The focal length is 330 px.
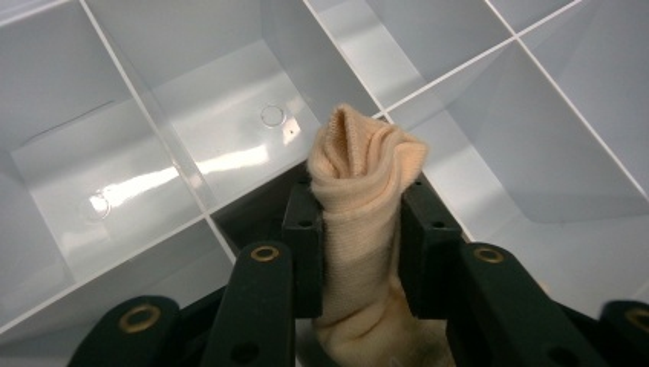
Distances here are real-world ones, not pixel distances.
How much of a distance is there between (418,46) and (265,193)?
0.383 feet

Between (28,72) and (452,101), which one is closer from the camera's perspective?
(28,72)

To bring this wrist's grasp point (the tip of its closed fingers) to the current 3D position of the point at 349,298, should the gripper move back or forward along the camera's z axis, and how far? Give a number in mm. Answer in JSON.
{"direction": "back", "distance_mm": 29}

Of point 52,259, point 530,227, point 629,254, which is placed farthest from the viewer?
point 530,227

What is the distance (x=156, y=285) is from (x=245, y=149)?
0.221ft

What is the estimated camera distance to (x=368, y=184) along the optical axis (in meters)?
0.081

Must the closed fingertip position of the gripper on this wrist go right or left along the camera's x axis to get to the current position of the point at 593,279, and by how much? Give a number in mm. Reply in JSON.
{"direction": "right", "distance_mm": 75}

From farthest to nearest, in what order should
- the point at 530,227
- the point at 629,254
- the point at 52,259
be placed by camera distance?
the point at 530,227 > the point at 52,259 > the point at 629,254

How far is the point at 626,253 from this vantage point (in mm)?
104

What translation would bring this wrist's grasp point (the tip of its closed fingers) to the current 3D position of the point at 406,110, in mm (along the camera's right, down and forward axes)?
(20, -34, 7)

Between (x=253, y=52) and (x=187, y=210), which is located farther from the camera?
(x=253, y=52)

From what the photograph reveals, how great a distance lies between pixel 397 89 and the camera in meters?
0.170

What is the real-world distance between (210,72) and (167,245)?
3.81 inches

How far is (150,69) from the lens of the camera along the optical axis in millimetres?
141

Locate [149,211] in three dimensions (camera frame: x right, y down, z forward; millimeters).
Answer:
(-74, 12, 139)

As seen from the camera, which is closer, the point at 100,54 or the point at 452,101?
the point at 100,54

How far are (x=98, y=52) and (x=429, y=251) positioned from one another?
132 mm

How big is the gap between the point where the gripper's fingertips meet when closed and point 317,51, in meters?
0.058

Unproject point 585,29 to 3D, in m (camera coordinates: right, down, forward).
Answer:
(0.119, -0.071, 0.151)

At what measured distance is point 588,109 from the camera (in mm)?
164

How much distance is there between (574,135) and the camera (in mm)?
119

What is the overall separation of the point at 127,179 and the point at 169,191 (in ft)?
0.059

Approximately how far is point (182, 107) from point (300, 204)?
0.100m

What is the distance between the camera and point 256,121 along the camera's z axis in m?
0.156

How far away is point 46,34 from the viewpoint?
0.341ft

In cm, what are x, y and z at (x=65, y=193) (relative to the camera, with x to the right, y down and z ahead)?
(-10.8, 0.4, 13.7)

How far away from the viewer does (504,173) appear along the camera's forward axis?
0.159 metres
